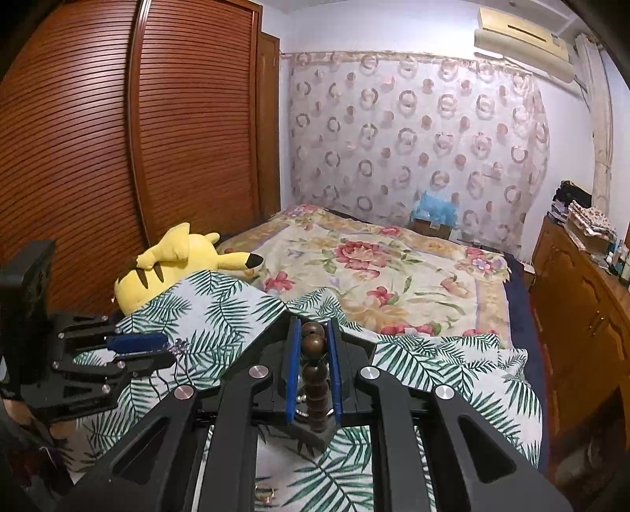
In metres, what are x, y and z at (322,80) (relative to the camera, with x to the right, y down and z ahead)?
(0.075, -1.636, 1.682)

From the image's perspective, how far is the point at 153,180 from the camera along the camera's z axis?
78.7 cm

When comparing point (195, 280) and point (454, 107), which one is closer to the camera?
point (195, 280)

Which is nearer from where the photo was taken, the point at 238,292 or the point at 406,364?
the point at 406,364

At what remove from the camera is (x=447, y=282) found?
3.087 feet

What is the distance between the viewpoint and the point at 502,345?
1.989ft

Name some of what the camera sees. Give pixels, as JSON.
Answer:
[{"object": "brown wooden bead bracelet", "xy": [315, 378]}]

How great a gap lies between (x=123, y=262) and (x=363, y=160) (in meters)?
1.869

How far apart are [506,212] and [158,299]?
2164 millimetres

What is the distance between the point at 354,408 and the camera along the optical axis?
67 millimetres

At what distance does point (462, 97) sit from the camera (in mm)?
1247

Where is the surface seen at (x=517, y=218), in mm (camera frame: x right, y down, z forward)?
(1623, -374, 1403)

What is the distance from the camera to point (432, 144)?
61.90 inches

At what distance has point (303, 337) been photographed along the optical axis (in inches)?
4.54

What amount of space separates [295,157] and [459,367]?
2292mm

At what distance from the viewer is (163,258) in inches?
26.15

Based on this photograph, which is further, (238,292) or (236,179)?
(236,179)
